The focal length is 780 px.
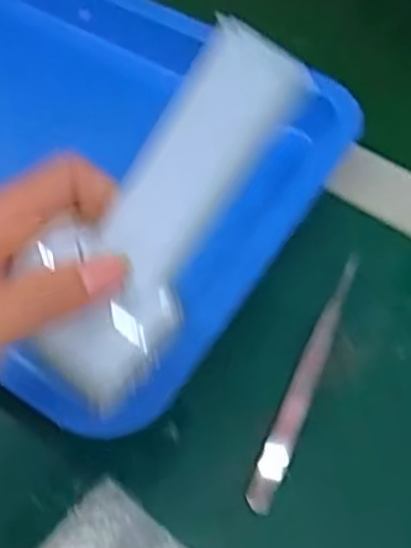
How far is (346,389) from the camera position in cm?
39.9

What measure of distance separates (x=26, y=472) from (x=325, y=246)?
190 mm

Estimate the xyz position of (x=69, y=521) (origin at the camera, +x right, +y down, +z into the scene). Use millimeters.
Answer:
(-62, 112, 359)

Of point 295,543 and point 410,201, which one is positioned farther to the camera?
point 410,201

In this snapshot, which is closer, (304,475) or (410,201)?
(304,475)

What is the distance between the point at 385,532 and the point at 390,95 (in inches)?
16.05

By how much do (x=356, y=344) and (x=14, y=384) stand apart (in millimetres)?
173

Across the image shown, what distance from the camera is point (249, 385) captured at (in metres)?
0.388

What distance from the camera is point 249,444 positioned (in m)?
0.383

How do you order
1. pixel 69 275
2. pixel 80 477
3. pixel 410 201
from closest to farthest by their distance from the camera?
pixel 69 275 < pixel 80 477 < pixel 410 201

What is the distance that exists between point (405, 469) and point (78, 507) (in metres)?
0.158

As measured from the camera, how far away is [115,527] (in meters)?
0.358

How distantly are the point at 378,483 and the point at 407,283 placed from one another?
0.105 meters

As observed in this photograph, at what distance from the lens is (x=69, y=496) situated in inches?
14.41

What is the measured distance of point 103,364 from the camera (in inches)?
11.35

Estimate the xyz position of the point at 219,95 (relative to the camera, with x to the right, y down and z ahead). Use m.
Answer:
(0.004, -0.060, 0.258)

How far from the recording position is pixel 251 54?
25.6 cm

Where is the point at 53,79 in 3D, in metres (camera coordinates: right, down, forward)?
(-0.107, -0.137, 0.534)

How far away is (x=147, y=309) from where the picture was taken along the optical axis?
11.56 inches

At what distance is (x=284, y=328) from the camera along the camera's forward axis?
398mm

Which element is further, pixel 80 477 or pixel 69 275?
pixel 80 477

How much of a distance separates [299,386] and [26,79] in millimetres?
290

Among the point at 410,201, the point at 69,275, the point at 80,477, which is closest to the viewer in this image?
the point at 69,275
